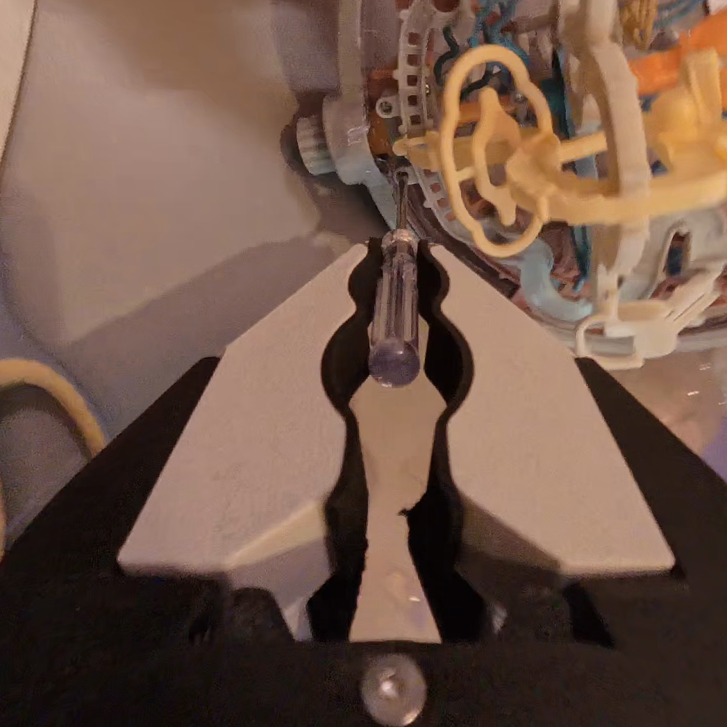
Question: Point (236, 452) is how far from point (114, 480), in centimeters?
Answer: Estimated: 1.5 cm.

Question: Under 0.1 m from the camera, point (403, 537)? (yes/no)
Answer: No

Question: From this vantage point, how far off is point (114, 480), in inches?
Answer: It's about 3.0 in away.

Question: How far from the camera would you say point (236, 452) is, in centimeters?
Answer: The camera is 8.0 cm from point (236, 452).

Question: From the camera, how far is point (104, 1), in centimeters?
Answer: 16.7 cm, roughly.

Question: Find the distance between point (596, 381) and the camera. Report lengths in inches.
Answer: Maybe 3.5 in.

